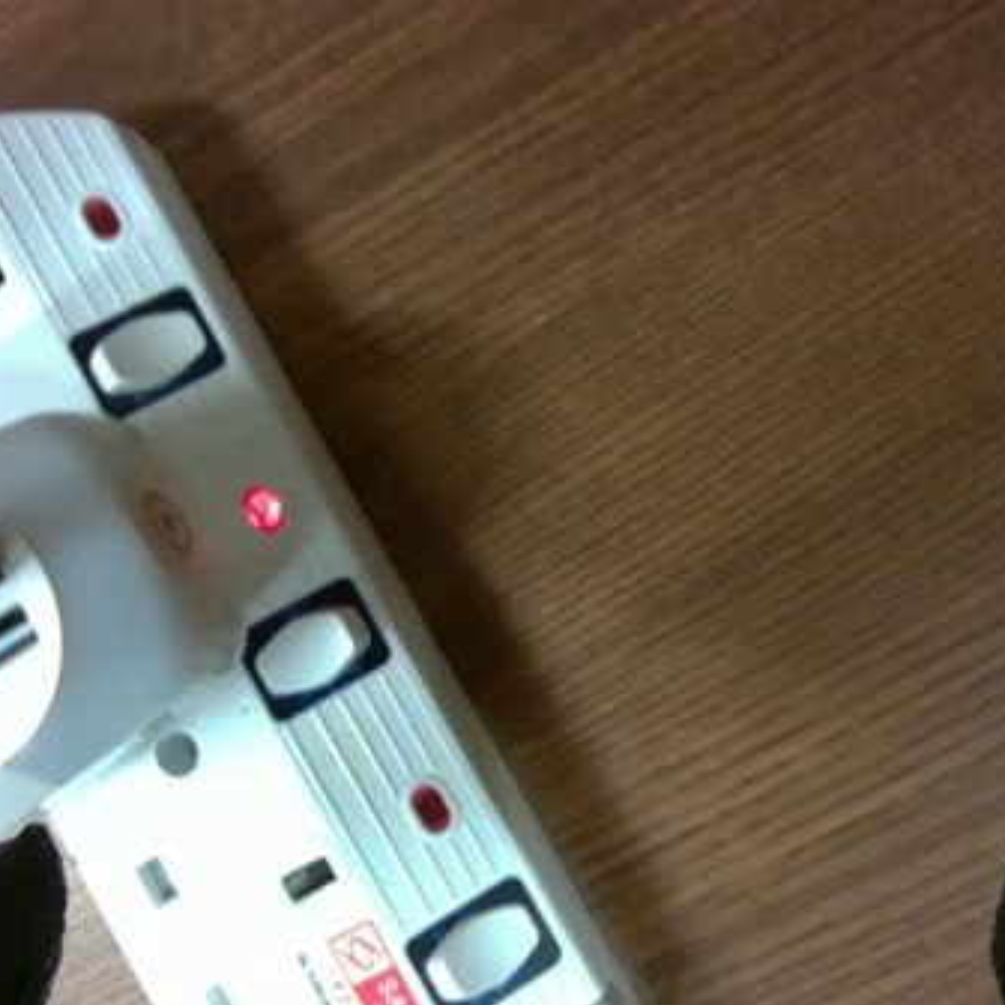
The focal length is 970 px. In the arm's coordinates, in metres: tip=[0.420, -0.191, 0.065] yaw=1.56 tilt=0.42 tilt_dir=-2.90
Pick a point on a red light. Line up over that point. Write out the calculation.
Red light: at (264, 512)
Spot straight below the gripper: (580, 730)
Error right in the image ~ -0.048 m
Error up in the image ~ 0.037 m
Image right, in the arm's axes = (cos(yaw), sin(yaw)) = (cos(1.56), sin(1.56)) = (0.011, 1.000)
Image up, in the arm's axes = (-sin(yaw), cos(yaw)) = (-1.000, 0.011)
Move = error right * image right + error up * image up = -0.048 * (0.011, 1.000) + 0.037 * (-1.000, 0.011) = (-0.038, -0.048) m
New position = tip + move = (0.420, -0.191) + (-0.038, -0.048) = (0.382, -0.239) m
Distance to move = sqrt((-0.038)**2 + (-0.048)**2) = 0.061 m
Already lined up (within 0.02 m)? 0.061 >= 0.02, so no
